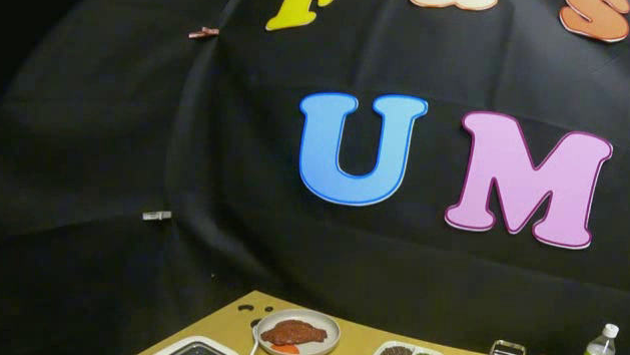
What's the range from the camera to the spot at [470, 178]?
66.0 centimeters.

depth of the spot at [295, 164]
87.2 centimeters.

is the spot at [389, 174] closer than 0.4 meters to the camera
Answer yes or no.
No.

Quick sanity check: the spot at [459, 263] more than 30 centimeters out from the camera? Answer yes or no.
Yes.

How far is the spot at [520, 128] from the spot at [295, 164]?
55.3 centimeters.

